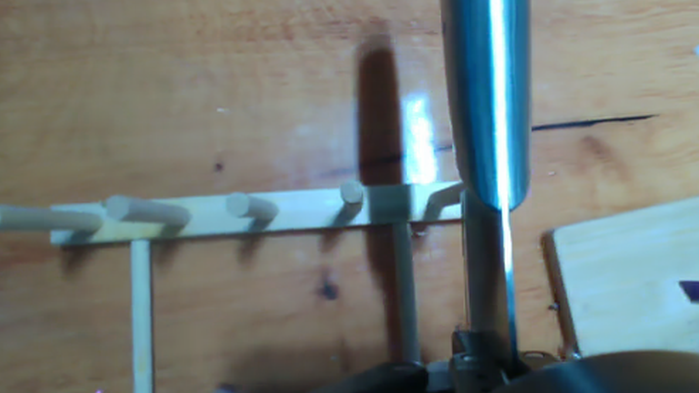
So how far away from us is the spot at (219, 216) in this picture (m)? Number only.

0.328

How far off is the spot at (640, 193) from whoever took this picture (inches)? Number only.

13.3

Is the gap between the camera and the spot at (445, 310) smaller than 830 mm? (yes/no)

Yes

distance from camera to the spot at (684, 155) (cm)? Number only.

34.0

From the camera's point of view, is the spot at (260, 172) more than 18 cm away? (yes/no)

Yes

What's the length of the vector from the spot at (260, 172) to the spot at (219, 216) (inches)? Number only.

1.3

